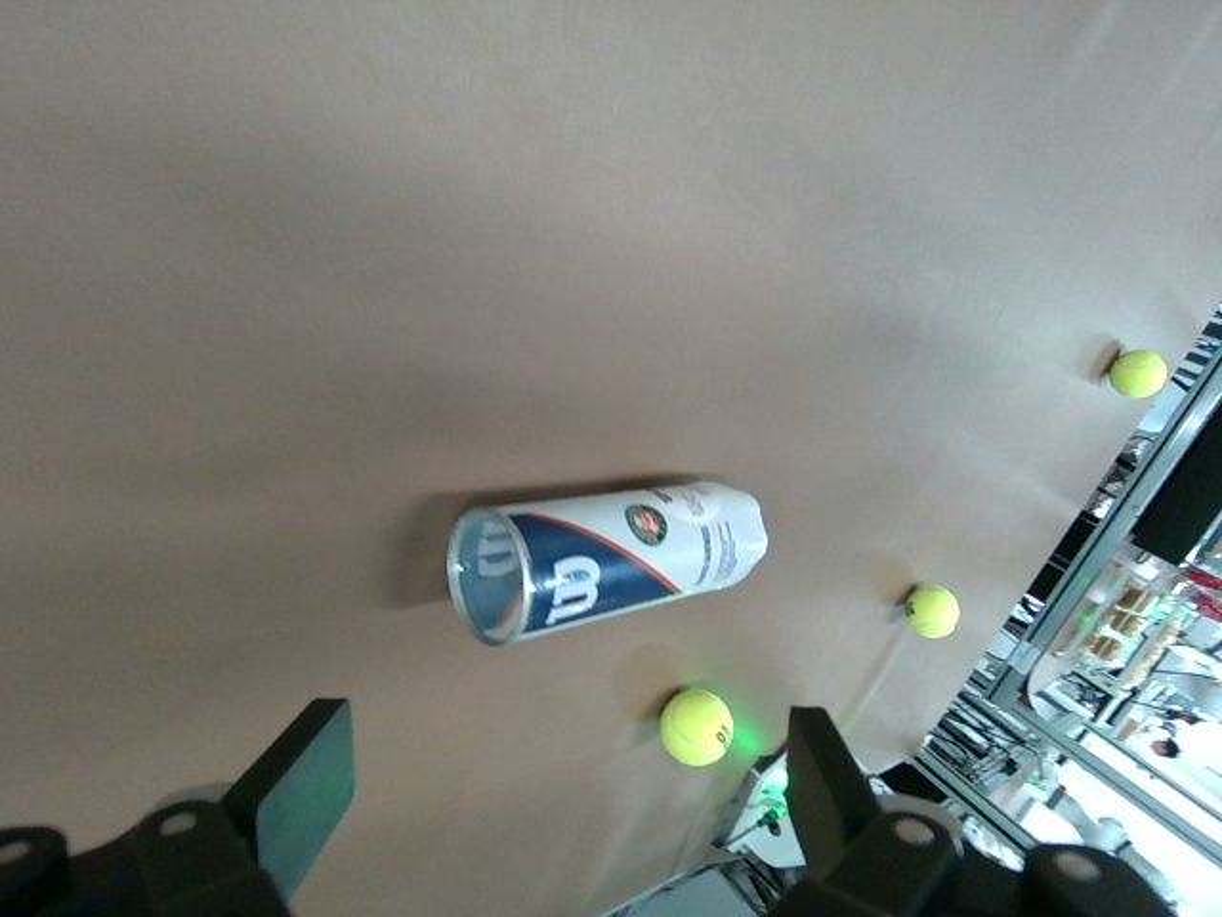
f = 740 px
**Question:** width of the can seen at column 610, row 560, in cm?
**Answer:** 6.9

